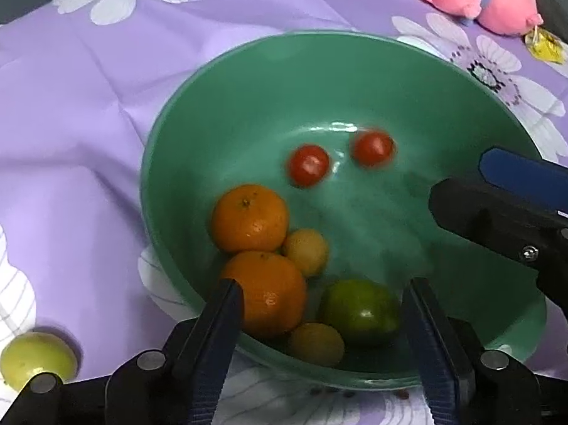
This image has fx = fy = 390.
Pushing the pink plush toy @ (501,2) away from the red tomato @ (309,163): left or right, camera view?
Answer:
Right
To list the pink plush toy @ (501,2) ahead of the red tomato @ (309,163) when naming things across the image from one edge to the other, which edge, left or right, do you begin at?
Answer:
Right
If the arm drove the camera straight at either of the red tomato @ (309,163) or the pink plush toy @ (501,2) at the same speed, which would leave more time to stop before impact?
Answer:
The pink plush toy
